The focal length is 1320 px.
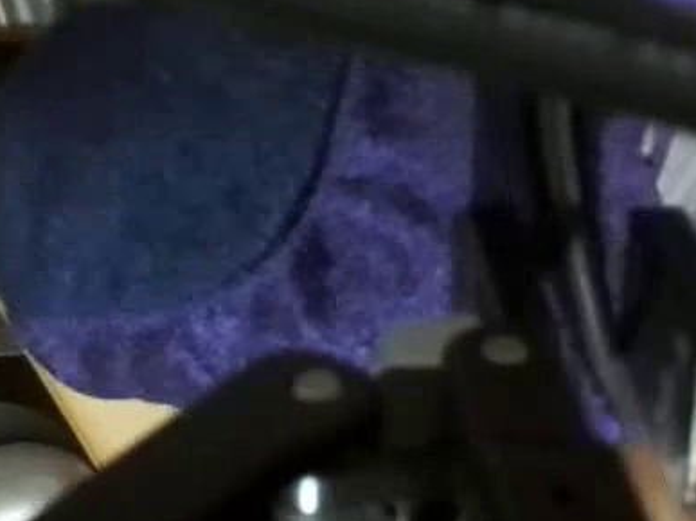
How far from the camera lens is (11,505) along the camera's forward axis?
981 mm

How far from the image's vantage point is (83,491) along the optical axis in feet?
0.357

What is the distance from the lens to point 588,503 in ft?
0.325

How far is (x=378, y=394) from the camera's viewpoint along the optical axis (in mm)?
129

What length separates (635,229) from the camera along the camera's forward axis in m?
0.169

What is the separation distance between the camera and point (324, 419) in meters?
0.119

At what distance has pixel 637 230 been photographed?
0.169 meters

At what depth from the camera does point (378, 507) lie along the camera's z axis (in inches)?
4.81

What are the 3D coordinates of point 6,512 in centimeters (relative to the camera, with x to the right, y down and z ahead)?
(-24.9, 18.3, 97.6)

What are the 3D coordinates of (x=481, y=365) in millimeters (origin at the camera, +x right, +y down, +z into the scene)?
(13, 10, 128)

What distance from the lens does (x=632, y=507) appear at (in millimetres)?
99
